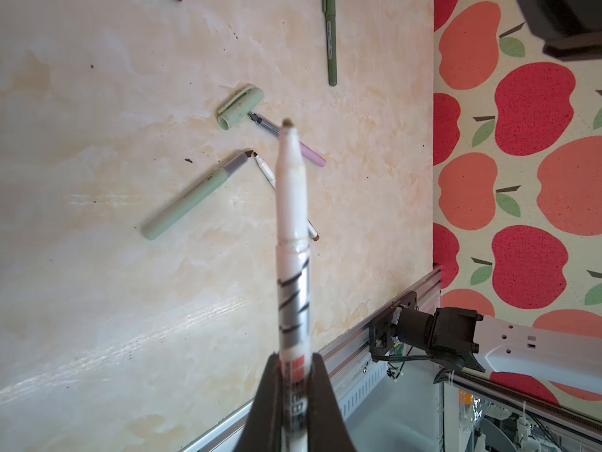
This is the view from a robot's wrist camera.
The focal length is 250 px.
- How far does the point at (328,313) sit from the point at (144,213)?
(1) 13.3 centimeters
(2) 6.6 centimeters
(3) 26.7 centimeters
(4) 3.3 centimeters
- 3
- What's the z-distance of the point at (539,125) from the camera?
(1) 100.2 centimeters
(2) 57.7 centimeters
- 2
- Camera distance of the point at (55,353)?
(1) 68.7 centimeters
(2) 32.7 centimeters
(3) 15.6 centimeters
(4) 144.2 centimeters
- 3
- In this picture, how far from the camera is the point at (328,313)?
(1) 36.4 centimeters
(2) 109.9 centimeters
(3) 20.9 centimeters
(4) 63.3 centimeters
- 1
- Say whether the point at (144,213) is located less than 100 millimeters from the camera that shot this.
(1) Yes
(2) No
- 2
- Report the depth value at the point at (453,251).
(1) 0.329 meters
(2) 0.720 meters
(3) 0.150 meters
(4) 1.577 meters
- 2
